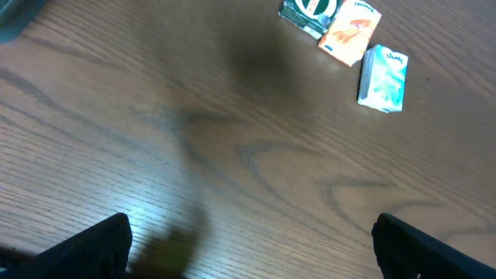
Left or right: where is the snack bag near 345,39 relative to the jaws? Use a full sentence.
Measured against the claw, the snack bag near 345,39 lies right.
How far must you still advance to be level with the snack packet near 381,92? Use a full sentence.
The fingertips would draw level with the snack packet near 381,92 after a forward move of 0.231 metres.
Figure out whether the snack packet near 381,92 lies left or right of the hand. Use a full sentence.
To reach the snack packet near 381,92, the hand has to go right.
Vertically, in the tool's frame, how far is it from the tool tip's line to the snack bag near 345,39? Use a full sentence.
The end-effector-frame vertical offset from the gripper line to the snack bag near 345,39 comes out to 0.048 metres up.
